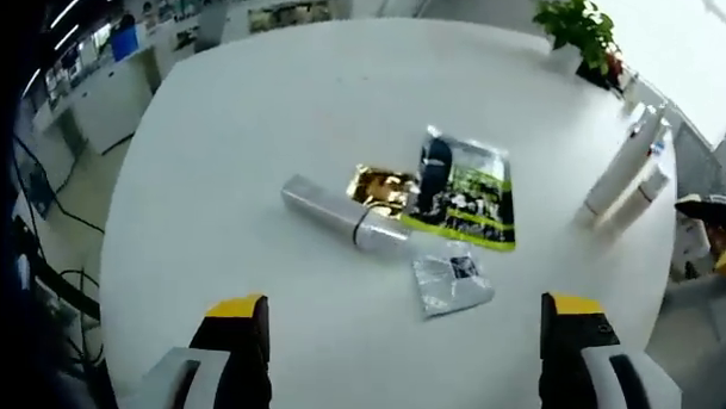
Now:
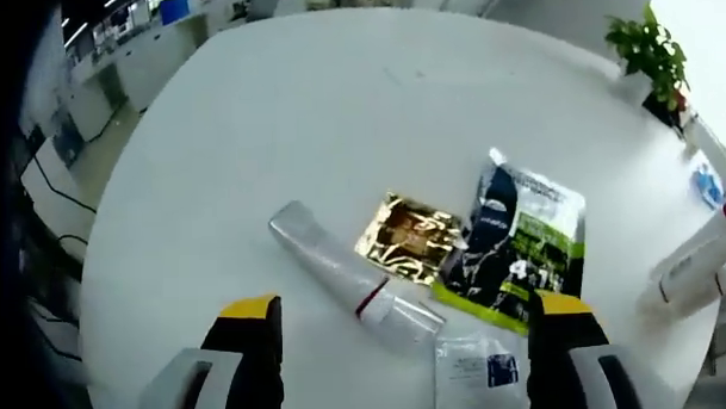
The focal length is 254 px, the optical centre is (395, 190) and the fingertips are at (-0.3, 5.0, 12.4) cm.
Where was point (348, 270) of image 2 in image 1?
[341, 212]
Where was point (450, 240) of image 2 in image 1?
[407, 188]
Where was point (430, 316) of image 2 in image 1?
[403, 232]
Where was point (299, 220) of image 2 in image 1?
[302, 184]
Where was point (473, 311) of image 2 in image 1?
[433, 231]
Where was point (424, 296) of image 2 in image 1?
[396, 225]
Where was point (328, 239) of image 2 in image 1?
[324, 193]
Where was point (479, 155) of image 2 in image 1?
[420, 131]
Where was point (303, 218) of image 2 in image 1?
[304, 183]
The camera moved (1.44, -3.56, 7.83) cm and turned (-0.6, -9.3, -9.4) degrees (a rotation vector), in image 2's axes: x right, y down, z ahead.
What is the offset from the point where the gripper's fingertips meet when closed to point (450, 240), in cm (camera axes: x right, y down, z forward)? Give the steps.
Match in image 1: (407, 188)
Lens distortion: small
With the camera's turn undone = (407, 188) rotated by (0.6, 9.3, 9.4) degrees = (449, 191)
Disparity in y = 191 - 240 = -49 px
Pixels from centre = 191 - 190 = 1 px
Depth = (focal length * move down - pixels from centre * move ahead) / disparity = (254 * (-3.56) - 1 * 7.83) / (-49) = (-904.24 - 7.83) / (-49) = -912.07 / (-49) = 18.6 cm
Right of the camera ~ 4.1 cm
Down from the camera ~ 3.8 cm
From the fingertips = (right, down, depth) - fingertips = (4.1, 3.8, 18.6) - (-0.3, 5.0, 12.4) = (4.4, -1.2, 6.2) cm
Would closing now pinch that exact spot? no
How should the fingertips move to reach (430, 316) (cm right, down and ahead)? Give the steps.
Match in image 1: (403, 232)
Lens distortion: too large to triangulate
Depth ~ 12.9 cm
Right of the camera ~ 2.0 cm
Down from the camera ~ 7.1 cm
From the fingertips = (right, down, depth) - fingertips = (2.0, 7.1, 12.9) - (-0.3, 5.0, 12.4) = (2.3, 2.1, 0.5) cm
Would closing now pinch that exact spot? no
